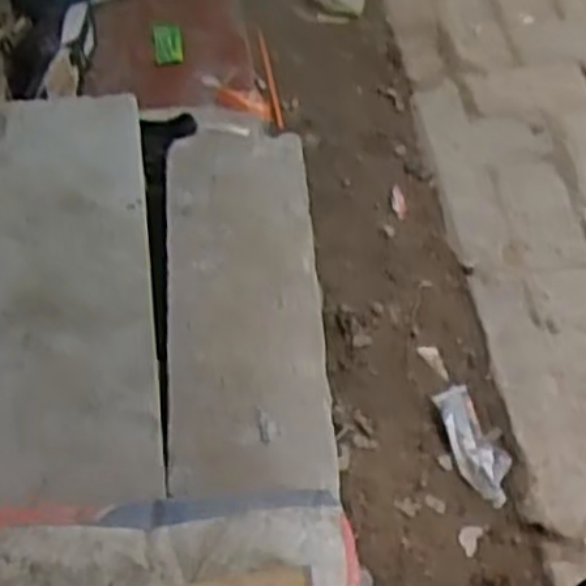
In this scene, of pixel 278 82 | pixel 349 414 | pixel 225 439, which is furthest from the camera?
pixel 278 82

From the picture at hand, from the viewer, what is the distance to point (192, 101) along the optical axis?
147.7cm

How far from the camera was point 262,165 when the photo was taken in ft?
4.302

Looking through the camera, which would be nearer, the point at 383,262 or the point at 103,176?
the point at 103,176

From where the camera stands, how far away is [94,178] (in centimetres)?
115.9

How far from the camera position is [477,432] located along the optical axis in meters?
1.220

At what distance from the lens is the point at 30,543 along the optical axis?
74.7cm

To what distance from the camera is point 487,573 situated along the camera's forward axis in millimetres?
1135

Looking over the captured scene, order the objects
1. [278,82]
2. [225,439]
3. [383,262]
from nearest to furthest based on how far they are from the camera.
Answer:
[225,439]
[383,262]
[278,82]

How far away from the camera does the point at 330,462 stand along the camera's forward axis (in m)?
1.093

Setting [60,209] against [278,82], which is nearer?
[60,209]

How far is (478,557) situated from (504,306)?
1.185 ft

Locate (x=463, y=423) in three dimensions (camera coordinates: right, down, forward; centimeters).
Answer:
(21.8, 16.7, 122.1)

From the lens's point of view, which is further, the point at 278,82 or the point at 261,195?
the point at 278,82

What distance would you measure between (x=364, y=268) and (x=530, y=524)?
0.413 metres

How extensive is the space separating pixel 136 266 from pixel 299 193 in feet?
0.908

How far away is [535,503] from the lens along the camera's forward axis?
46.48 inches

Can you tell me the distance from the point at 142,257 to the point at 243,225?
175mm

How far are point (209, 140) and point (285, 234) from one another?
0.207 meters

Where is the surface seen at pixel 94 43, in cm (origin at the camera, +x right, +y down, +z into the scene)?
(-31.0, -38.9, 148.0)

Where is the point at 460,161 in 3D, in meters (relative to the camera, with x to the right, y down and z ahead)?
(0.254, -0.201, 1.474)

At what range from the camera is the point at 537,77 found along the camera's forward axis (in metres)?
1.528

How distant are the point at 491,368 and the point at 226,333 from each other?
37.2cm
